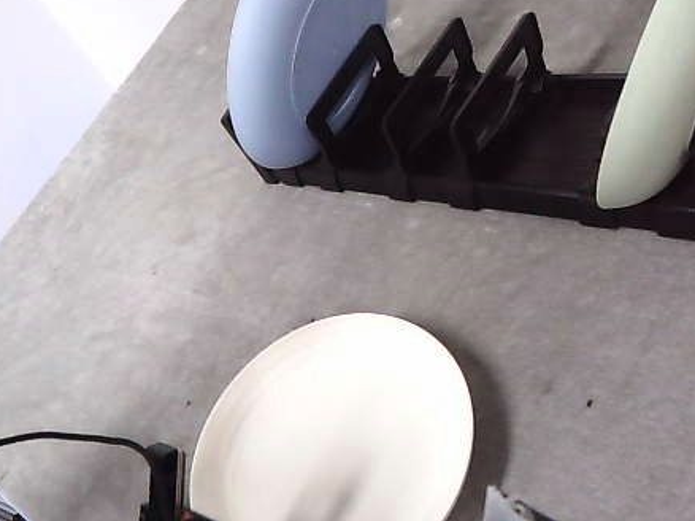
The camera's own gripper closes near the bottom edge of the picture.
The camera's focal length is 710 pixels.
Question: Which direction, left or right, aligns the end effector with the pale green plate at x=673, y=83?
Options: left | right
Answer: right

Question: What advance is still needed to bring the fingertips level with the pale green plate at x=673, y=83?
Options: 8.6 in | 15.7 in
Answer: 8.6 in

